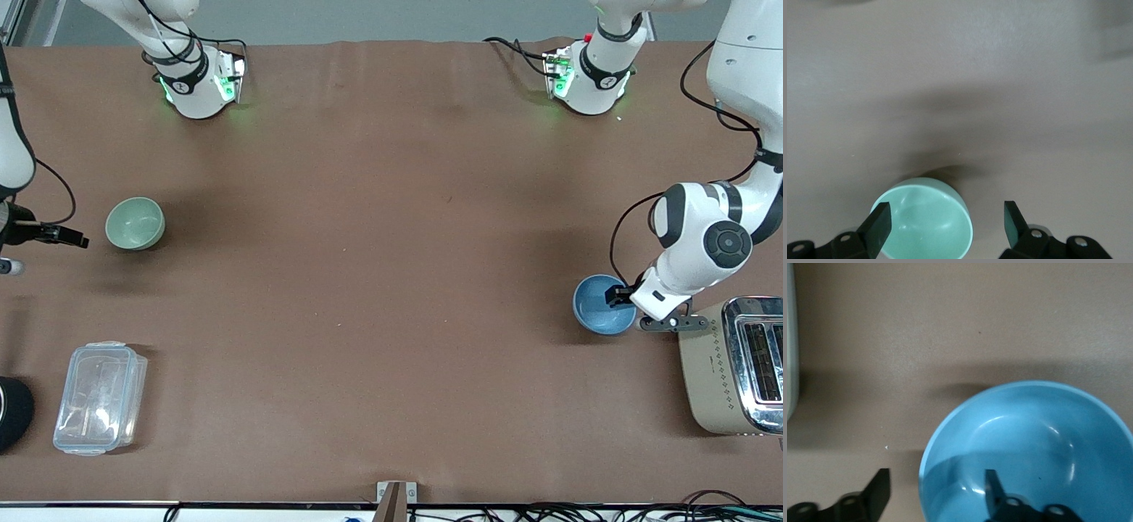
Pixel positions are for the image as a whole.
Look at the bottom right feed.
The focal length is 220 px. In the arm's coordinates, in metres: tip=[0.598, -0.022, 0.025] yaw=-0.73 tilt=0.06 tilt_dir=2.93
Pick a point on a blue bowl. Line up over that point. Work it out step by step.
Blue bowl: at (1030, 452)
Where the gripper would land: (936, 487)
Error right in the image ≈ 0.075 m
Error up in the image ≈ 0.017 m
Image right, in the arm's axes = (cos(yaw), sin(yaw)) = (cos(-0.73), sin(-0.73)) = (0.745, -0.667)
Image up, in the arm's axes = (-sin(yaw), cos(yaw)) = (0.667, 0.745)
Move = error right × image right + error up × image up = 0.075 × (0.745, -0.667) + 0.017 × (0.667, 0.745) = (0.067, -0.037) m
Target = tip + move = (0.598, -0.022) + (0.067, -0.037) = (0.665, -0.059) m
Distance to move = √(0.067² + (-0.037)²) = 0.077 m
Lined up before moving (within 0.02 m)? 0.077 ≥ 0.02, so no
